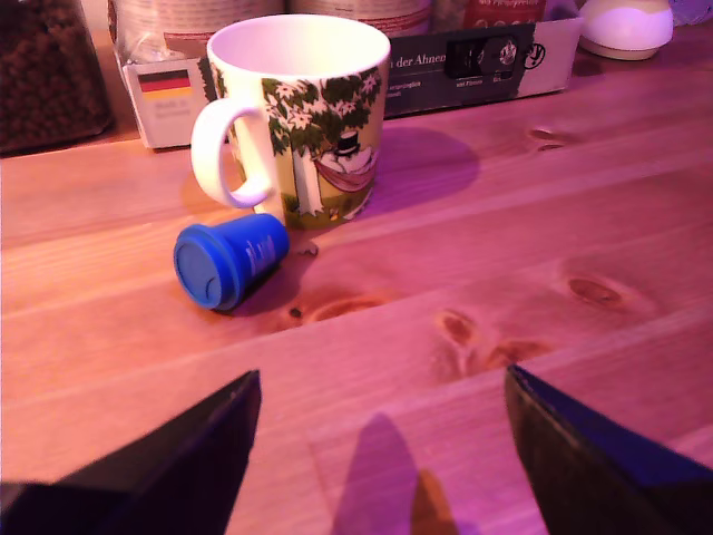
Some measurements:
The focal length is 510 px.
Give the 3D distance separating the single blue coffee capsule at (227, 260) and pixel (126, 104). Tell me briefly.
It's about 22.4 cm.
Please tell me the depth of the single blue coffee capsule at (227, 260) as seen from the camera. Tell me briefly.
Roughly 19.7 cm.
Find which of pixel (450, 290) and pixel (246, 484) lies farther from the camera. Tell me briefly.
Pixel (450, 290) sits farther back.
